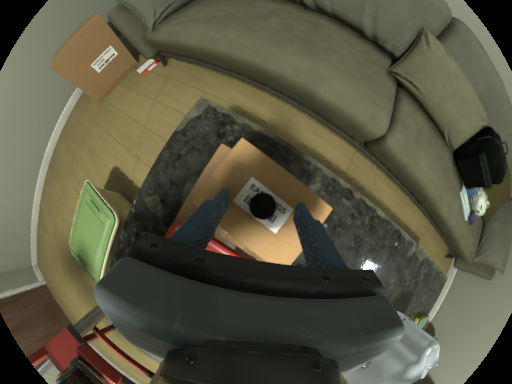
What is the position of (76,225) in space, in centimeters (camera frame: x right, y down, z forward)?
(-92.7, 17.3, 51.5)

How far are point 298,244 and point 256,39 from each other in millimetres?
702

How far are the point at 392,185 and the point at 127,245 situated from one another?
1.302 meters

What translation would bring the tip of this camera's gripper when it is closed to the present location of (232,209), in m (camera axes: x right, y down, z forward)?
(-0.039, 0.007, 0.012)

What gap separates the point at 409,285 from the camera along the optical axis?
36.8 centimetres

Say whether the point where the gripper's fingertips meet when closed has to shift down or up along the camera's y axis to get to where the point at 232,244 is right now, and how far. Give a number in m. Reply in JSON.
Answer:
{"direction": "down", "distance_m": 0.067}

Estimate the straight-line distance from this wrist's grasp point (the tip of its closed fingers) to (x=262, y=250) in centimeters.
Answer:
6.2

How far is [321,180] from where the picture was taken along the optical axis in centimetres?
38.9

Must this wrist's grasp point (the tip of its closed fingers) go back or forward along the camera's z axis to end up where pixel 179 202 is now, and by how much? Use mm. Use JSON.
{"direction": "forward", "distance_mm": 175}

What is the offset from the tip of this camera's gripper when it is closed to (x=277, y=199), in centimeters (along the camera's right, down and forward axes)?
(2.0, -0.6, 1.3)

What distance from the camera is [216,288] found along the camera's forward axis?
55 millimetres

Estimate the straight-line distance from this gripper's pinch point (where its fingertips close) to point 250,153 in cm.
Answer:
7.1

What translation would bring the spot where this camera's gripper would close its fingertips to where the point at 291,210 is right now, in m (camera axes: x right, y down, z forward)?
(0.039, 0.009, 0.012)

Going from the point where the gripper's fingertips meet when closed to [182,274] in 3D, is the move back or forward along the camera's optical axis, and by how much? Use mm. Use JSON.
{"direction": "back", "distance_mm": 150}

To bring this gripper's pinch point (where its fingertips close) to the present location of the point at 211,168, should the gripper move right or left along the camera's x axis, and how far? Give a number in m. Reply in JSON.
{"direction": "left", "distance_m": 0.080}

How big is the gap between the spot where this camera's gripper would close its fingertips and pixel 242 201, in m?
0.028

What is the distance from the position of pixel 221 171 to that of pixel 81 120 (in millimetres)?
1728

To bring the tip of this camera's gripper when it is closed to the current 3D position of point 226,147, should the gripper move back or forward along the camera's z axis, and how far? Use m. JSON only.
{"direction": "forward", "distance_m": 0.062}

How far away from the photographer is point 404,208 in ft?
2.650

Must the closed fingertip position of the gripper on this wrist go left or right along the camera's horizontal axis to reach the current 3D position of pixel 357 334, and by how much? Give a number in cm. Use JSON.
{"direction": "right", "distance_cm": 2.8}
